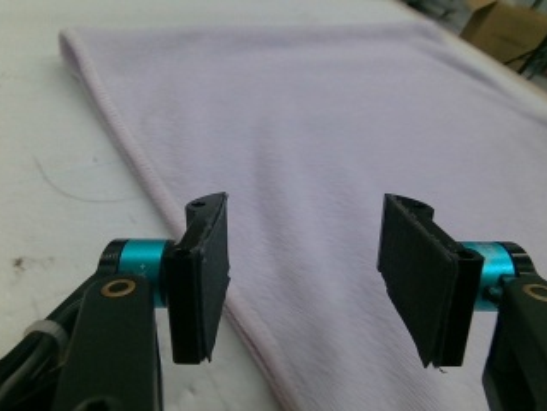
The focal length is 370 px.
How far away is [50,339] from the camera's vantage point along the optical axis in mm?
62

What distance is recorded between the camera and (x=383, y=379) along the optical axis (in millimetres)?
137

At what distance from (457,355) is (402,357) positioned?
0.08 m

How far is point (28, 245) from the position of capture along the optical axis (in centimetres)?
13.3

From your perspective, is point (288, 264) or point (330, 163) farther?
point (330, 163)

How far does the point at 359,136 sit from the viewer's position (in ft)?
0.81

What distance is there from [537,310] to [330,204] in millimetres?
133

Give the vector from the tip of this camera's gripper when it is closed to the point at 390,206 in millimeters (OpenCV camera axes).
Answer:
(23, -7, -15)

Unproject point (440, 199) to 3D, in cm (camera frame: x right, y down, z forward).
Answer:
(10.0, -0.4, 22.3)

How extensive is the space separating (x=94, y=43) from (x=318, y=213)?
0.18m

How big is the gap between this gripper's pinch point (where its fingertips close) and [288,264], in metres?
0.05

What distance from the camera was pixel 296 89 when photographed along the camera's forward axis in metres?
0.27

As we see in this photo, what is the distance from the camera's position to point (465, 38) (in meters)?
2.50

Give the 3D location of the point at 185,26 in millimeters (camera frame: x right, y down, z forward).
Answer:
(-69, -139, 287)

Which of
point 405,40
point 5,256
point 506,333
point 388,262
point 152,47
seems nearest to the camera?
point 506,333

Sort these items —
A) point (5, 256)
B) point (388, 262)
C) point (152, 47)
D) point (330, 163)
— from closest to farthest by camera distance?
point (388, 262) → point (5, 256) → point (330, 163) → point (152, 47)

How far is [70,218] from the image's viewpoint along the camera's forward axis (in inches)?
5.74

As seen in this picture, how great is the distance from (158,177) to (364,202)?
10.8cm

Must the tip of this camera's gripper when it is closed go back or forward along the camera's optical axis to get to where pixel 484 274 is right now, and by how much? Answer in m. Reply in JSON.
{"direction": "back", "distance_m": 0.038}

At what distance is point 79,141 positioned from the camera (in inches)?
6.88

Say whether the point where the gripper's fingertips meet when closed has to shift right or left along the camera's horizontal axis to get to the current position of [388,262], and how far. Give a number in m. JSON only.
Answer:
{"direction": "right", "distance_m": 0.023}

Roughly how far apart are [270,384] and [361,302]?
0.177 feet

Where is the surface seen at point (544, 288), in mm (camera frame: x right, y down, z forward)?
(50, 15, 68)

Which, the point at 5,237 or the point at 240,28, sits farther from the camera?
the point at 240,28

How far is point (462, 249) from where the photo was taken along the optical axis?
0.244 ft

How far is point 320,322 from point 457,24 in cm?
349.6

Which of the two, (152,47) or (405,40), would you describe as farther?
(405,40)
